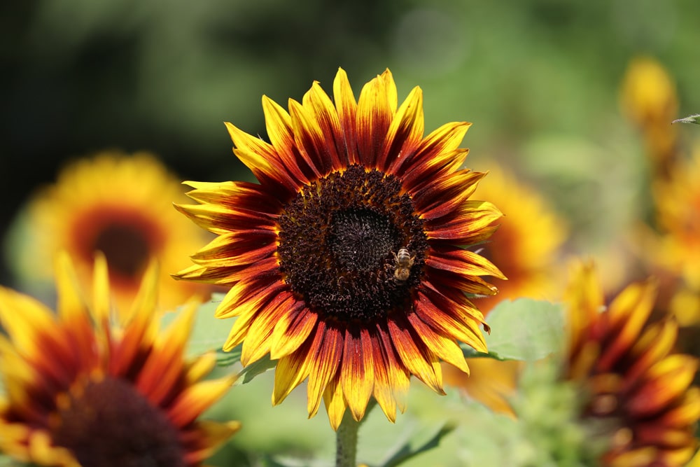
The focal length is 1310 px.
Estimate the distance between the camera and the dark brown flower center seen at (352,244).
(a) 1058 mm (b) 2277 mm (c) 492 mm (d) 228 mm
c
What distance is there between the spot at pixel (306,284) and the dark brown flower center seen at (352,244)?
24 mm.
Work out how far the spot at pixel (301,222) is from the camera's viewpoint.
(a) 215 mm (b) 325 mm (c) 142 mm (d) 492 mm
d
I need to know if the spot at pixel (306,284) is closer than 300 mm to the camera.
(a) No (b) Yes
a
